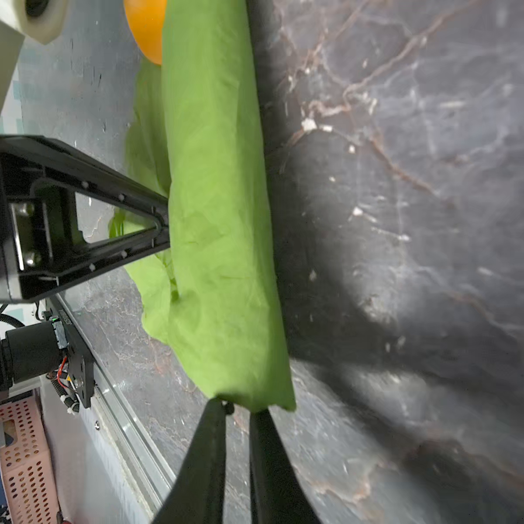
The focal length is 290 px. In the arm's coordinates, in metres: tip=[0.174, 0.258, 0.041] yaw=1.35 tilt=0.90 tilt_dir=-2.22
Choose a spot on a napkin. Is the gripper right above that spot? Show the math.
Napkin: pixel (219, 227)
Where the gripper would land: (293, 381)
Error right in the picture ≈ -0.013 m
Error up in the picture ≈ 0.057 m
Picture right, in the arm's axes = (cos(yaw), sin(yaw)) = (cos(1.35), sin(1.35)) = (0.219, 0.976)
Picture up, in the arm's axes = (-sin(yaw), cos(yaw)) = (-0.976, 0.219)
Move = error right × picture right + error up × picture up = -0.013 × (0.219, 0.976) + 0.057 × (-0.976, 0.219) = (-0.058, 0.000) m
Target = tip + move = (0.174, 0.258) + (-0.058, 0.000) = (0.116, 0.258) m
Length of the move = √((-0.058)² + 0.000²) = 0.058 m
Lined up (within 0.02 m)? 0.058 ≥ 0.02, so no
